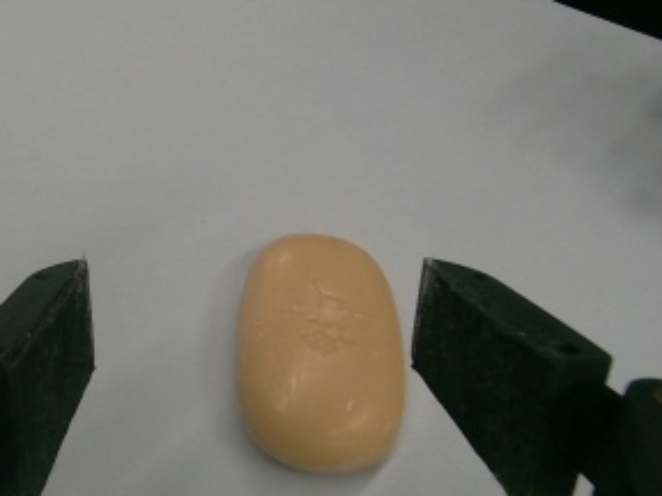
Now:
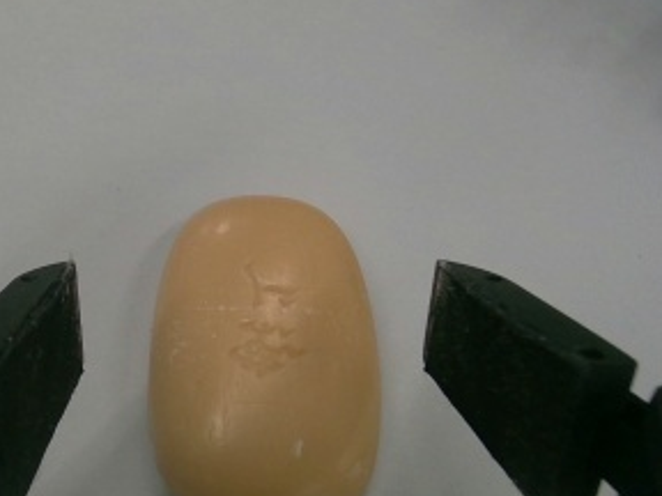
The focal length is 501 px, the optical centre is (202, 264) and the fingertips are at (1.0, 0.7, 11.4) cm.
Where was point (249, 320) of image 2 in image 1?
[315, 318]
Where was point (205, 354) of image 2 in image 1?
[283, 337]
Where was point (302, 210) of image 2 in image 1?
[350, 246]
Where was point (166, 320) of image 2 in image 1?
[252, 313]
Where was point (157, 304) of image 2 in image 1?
[241, 303]
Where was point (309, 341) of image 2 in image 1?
[357, 335]
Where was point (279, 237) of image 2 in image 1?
[335, 263]
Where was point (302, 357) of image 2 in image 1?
[352, 345]
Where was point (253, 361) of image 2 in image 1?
[318, 345]
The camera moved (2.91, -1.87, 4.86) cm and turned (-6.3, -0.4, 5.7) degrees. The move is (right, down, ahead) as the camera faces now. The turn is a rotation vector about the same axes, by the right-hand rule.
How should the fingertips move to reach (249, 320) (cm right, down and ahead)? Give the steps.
Same point in image 1: (315, 318)
Lens distortion: small
With the camera's turn undone = (315, 318) rotated by (6.3, 0.4, -5.7) degrees = (320, 251)
Shift in x = 320 - 249 = 71 px
Pixels from centre = 320 - 202 = 118 px
Depth = (focal length * move right - pixels from centre * move ahead) / shift = (501 * 2.91 - 118 * 4.86) / 71 = (1457.91 - 573.48) / 71 = 884.43 / 71 = 12.5 cm
Right of the camera = (x - centre x) * depth / focal length = (249 - 202) * 12.5 / 501 = 1.2 cm
Down from the camera = (y - centre y) * depth / focal length = (320 - 264) * 12.5 / 501 = 1.4 cm
From the fingertips = (right, down, depth) - fingertips = (1.2, 1.4, 12.5) - (1.0, 0.7, 11.4) = (0.2, 0.7, 1.1) cm
Is that point where the fingertips would close? maybe
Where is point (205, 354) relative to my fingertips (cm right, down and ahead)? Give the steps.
Same point in image 1: (283, 337)
Lens distortion: small
With the camera's turn undone = (283, 337) rotated by (6.3, 0.4, -5.7) degrees = (290, 273)
Shift in x = 290 - 205 = 85 px
Pixels from centre = 290 - 202 = 88 px
Depth = (focal length * move right - pixels from centre * move ahead) / shift = (501 * 2.91 - 88 * 4.86) / 85 = (1457.91 - 427.68) / 85 = 1030.23 / 85 = 12.1 cm
Right of the camera = (x - centre x) * depth / focal length = (205 - 202) * 12.1 / 501 = 0.1 cm
Down from the camera = (y - centre y) * depth / focal length = (354 - 264) * 12.1 / 501 = 2.2 cm
From the fingertips = (right, down, depth) - fingertips = (0.1, 2.2, 12.1) - (1.0, 0.7, 11.4) = (-0.9, 1.5, 0.7) cm
Is that point where the fingertips would close? maybe
